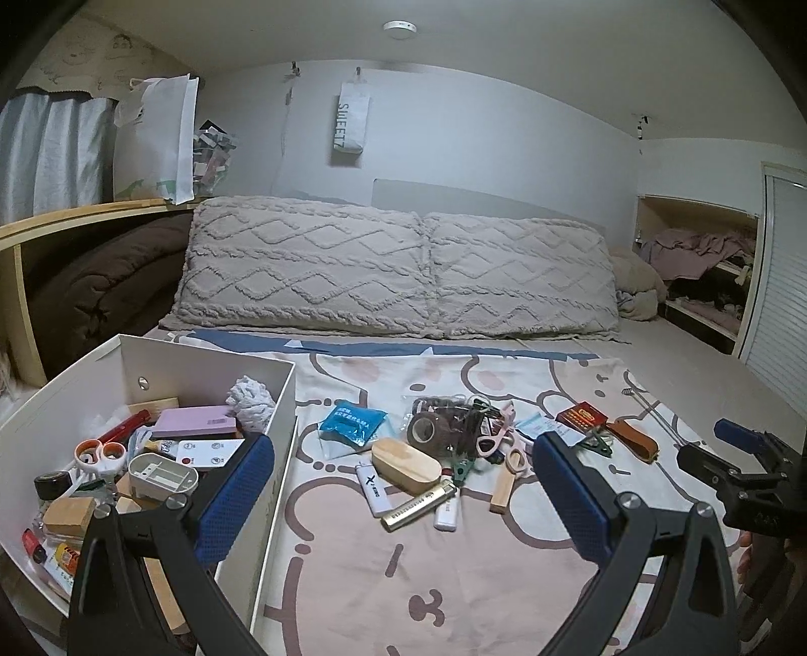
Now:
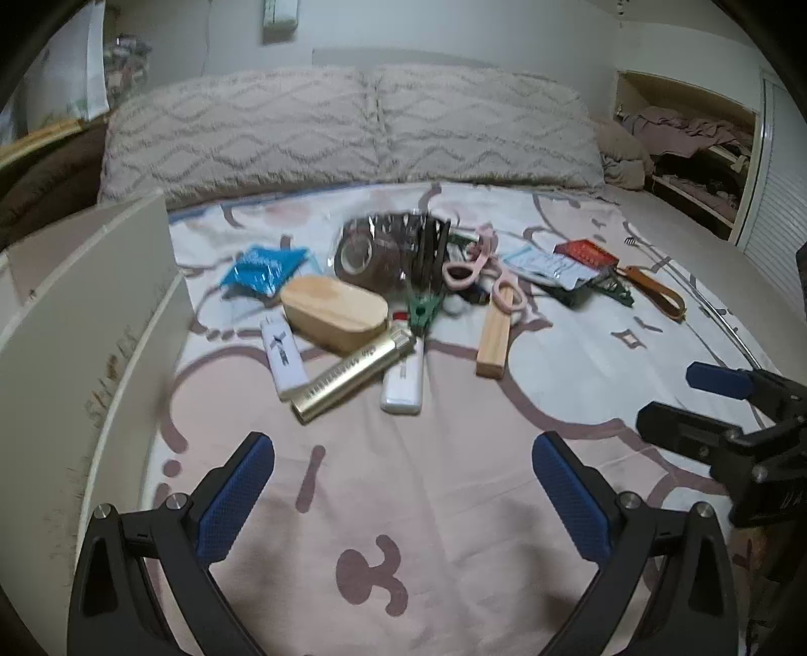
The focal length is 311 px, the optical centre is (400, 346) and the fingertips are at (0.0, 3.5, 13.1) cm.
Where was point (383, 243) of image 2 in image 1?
[442, 427]
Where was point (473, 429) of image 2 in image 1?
[485, 541]
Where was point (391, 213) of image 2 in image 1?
[447, 403]
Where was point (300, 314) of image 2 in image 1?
[385, 465]
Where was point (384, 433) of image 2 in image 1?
[436, 540]
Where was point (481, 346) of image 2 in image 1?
[494, 493]
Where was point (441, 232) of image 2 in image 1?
[478, 421]
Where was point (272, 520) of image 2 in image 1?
[371, 580]
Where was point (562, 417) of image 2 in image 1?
[538, 537]
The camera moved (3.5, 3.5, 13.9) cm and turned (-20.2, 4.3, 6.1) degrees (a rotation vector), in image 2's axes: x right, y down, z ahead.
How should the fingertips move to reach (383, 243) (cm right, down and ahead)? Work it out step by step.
Same point in image 1: (442, 427)
Lens distortion: too large to triangulate
Depth by eye ≈ 20.4 cm
Right of the camera ≈ -1.2 cm
Down from the camera ≈ -7.0 cm
Offset = (right, down, depth) − fingertips = (-1.2, -7.0, 20.4) − (0.0, 3.5, 13.1) = (-1.2, -10.5, 7.3) cm
Would closing now pinch that exact spot? no
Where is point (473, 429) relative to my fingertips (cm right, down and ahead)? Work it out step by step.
Same point in image 1: (485, 541)
Lens distortion: too large to triangulate
Depth by eye ≈ 15.7 cm
Right of the camera ≈ 3.9 cm
Down from the camera ≈ 4.4 cm
Offset = (right, down, depth) − fingertips = (3.9, 4.4, 15.7) − (0.0, 3.5, 13.1) = (3.9, 0.9, 2.6) cm
Would closing now pinch that exact spot? no
